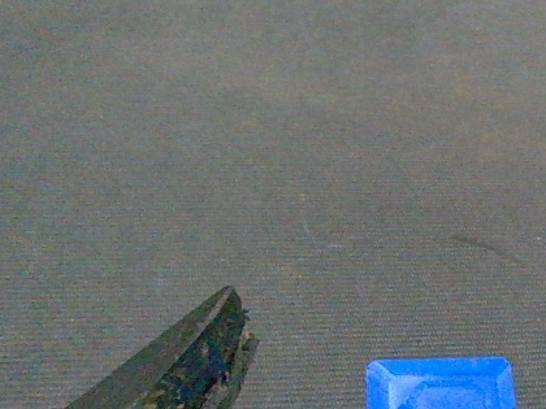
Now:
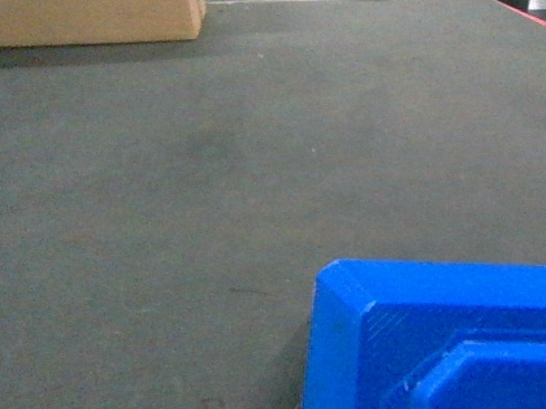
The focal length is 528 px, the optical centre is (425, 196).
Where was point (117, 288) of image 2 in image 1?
[296, 196]
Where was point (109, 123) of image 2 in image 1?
out of view
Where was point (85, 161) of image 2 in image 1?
out of view
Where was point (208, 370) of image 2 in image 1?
hidden
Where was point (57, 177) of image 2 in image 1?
out of view
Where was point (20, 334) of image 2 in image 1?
[171, 248]
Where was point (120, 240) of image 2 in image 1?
[295, 109]
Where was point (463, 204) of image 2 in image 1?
out of view
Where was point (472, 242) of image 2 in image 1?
out of view
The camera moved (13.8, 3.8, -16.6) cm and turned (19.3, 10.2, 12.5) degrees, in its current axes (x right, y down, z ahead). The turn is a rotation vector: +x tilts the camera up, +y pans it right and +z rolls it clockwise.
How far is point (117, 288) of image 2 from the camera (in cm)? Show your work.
Match in image 1: (296, 196)
Lens distortion: small
Corrected for the turn = (296, 196) rotated by (-19.3, -10.2, -12.5) degrees = (202, 430)
Parallax in y = 430 - 288 = 142 px
Pixels from centre = 430 - 196 = 234 px
Depth = (focal length · move down - pixels from centre · move ahead) / parallax = (528 · 3.8 - 234 · (-16.6)) / 142 = (2006.4 - (-3884.4)) / 142 = 5890.8 / 142 = 41.5 cm
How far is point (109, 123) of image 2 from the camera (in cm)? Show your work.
Match in image 1: out of view, so can't triangulate
Estimated depth ≈ 68.6 cm
